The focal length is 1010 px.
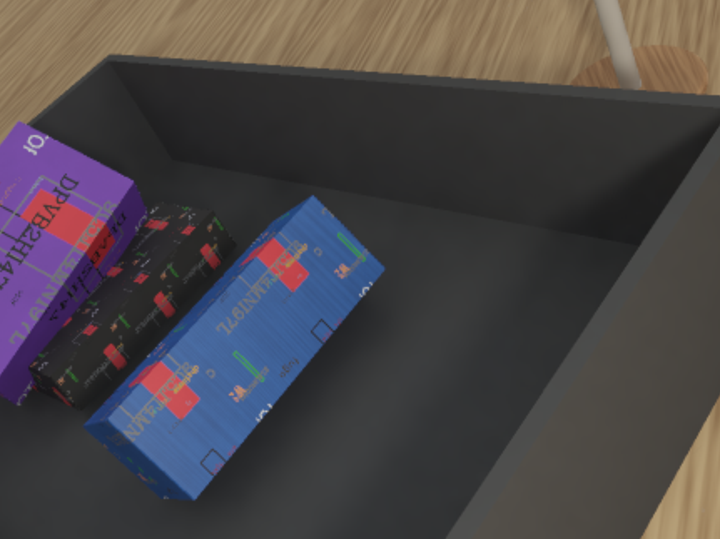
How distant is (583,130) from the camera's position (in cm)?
58.9

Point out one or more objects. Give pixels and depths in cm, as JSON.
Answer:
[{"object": "box", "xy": [236, 352], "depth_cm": 60.8}]

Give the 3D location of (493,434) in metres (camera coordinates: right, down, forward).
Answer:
(0.075, 0.093, 0.575)

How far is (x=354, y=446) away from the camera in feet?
2.004

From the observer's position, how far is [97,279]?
30.60 inches

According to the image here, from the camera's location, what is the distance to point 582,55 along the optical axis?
2.702ft

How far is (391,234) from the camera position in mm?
747

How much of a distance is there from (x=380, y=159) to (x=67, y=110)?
1.013ft

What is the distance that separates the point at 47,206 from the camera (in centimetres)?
74.0

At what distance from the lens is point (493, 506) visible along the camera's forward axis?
39.7 cm

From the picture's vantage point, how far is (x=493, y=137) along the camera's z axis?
64.5 cm

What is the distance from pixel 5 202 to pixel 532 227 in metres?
0.379

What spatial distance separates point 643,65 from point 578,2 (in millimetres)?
150

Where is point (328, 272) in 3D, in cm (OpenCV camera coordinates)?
(-2.0, 0.2, 64.4)
